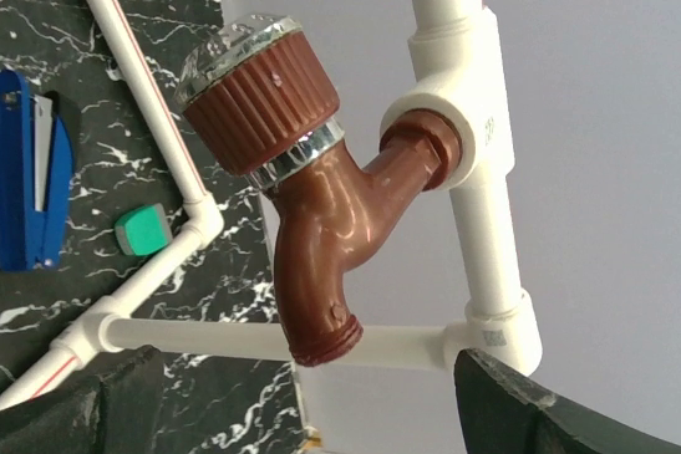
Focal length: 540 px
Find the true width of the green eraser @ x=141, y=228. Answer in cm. Around 5.4 centimeters.
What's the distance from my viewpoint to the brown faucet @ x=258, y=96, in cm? Around 12.6 centimeters.
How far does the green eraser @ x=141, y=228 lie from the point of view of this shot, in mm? Around 523 millimeters.
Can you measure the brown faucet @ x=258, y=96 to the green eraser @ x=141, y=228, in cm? Around 43.2 centimeters.
